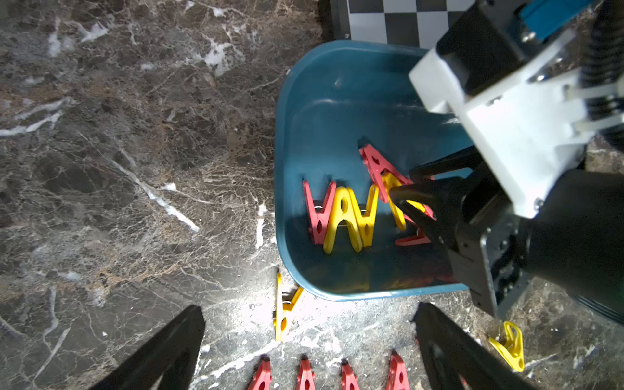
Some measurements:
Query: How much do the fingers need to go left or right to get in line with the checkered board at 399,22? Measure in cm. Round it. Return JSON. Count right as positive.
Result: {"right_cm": 8}
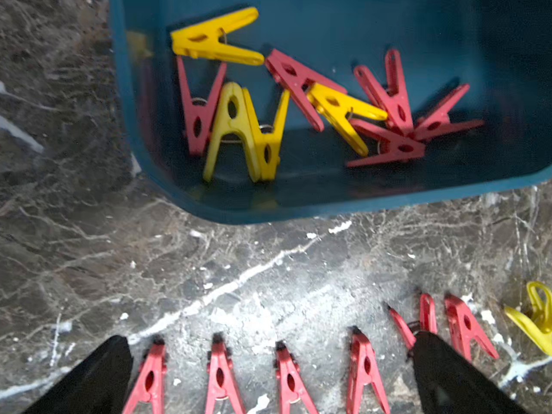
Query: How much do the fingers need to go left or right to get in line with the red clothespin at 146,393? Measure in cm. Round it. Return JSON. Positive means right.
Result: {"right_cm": -7}
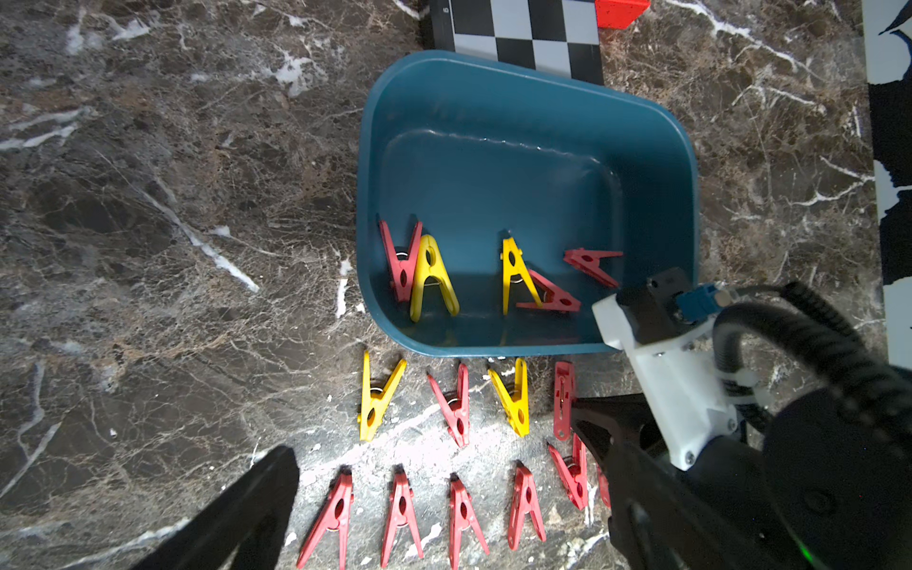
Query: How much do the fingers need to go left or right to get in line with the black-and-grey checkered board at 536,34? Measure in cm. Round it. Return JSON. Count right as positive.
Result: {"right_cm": 7}
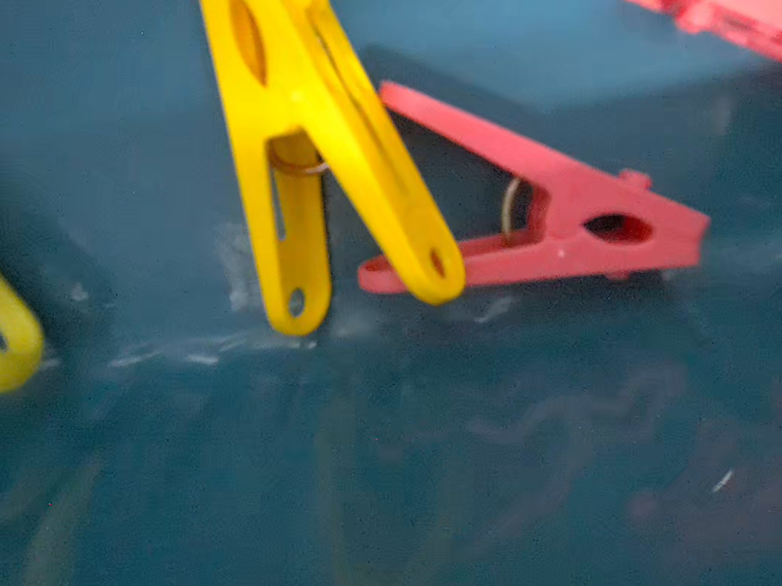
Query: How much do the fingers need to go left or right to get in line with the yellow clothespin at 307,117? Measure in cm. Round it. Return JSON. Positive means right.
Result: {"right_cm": -2}
